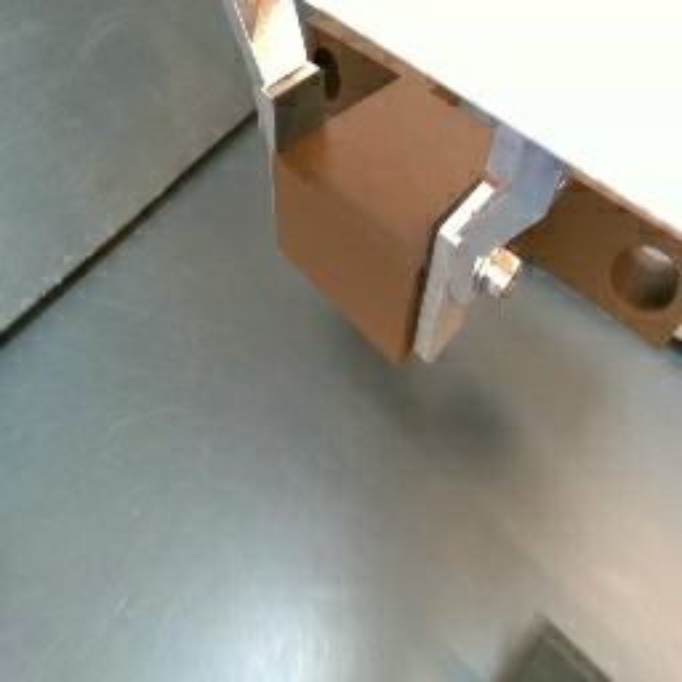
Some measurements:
What's the camera's distance to the point at <462, 392>? Reply in plain English. The camera is separated from the point at <462, 392> by 0.214 m.
What's the camera's distance to the point at <592, 558>? Reply in plain English. The camera is separated from the point at <592, 558> by 0.177 m.
What's the camera's distance to the point at <339, 552>? Reply in plain English. The camera is separated from the point at <339, 552> by 0.183 m.
What's the camera's distance to the point at <179, 374>? Reply in plain English. The camera is separated from the point at <179, 374> by 0.226 m.
What's the camera's distance to the point at <179, 46>? Reply in plain English. The camera is separated from the point at <179, 46> by 0.285 m.
What's the camera's distance to the point at <179, 321>? Reply in plain English. The camera is separated from the point at <179, 321> by 0.241 m.
